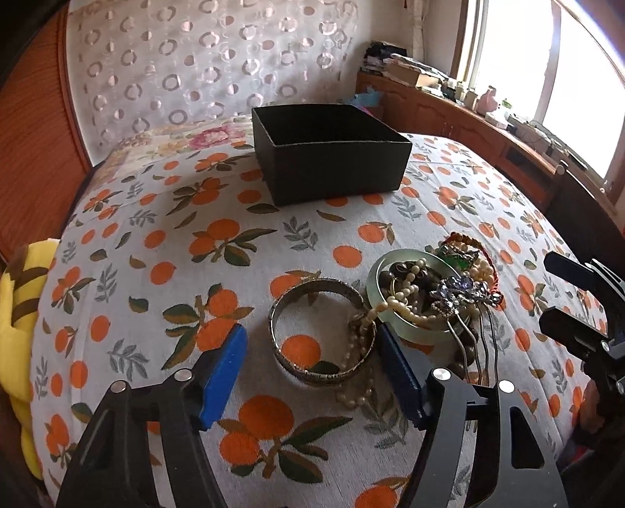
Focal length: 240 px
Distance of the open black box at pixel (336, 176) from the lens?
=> 0.190 metres
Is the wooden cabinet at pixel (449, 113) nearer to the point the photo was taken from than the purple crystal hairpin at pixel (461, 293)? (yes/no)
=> no
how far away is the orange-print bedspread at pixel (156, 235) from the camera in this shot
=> 0.173 metres
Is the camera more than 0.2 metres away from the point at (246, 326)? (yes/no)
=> no
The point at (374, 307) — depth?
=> 0.127 metres
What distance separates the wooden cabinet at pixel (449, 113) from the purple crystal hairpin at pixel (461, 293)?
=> 1.560 metres
